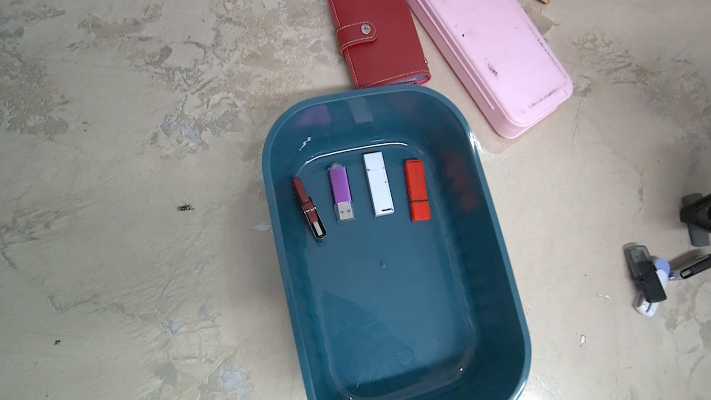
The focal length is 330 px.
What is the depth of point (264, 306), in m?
0.278
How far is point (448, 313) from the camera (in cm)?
29.7
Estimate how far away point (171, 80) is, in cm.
29.9
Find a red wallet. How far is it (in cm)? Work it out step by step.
Pixel: (375, 31)
Opposite edges: (341, 49), (414, 25)
Span in pixels = sqrt((414 - 341)^2 + (49 - 25)^2) = 77 px
True span: about 7.6 cm
Depth = focal length * true span / span in pixels = 330 * 7.6 / 77 = 32.6 cm
